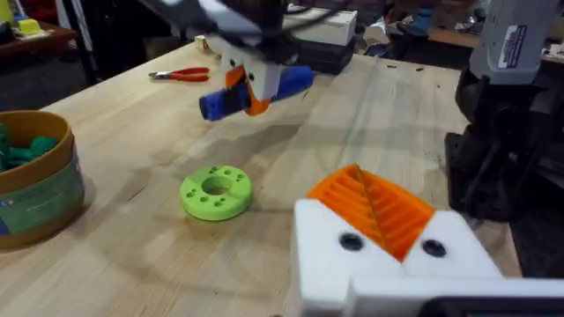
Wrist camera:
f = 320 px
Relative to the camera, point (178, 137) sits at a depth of 52.8 centimeters.
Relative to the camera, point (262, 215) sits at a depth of 39.3 centimeters.
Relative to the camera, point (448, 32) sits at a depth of 160.5 centimeters.
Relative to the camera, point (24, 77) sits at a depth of 291.0 centimeters.
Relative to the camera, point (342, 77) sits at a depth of 77.4 centimeters.
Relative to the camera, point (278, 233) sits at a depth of 36.9 centimeters.
